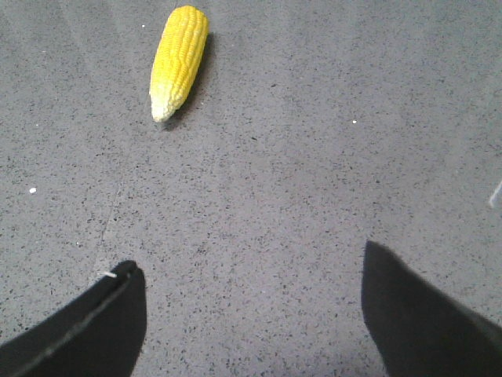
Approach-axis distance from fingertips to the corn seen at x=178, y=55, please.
Close to 0.339 meters.
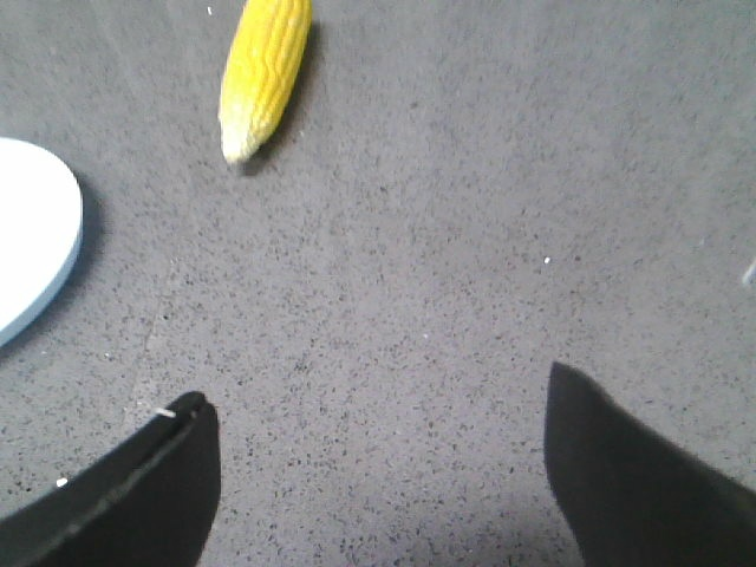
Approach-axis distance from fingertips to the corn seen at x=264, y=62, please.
Close to 0.321 meters.
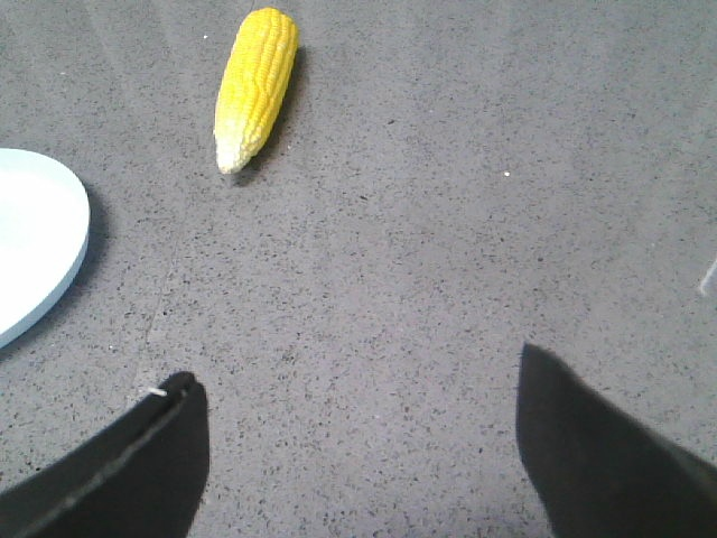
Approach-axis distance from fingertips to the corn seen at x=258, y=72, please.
Close to 0.346 meters.
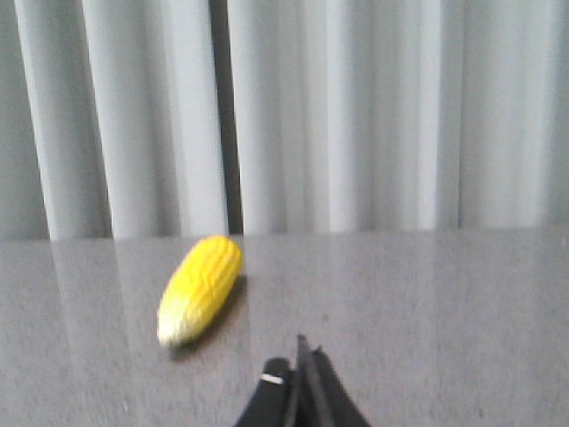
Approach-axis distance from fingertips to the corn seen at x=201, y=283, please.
Close to 0.337 meters.
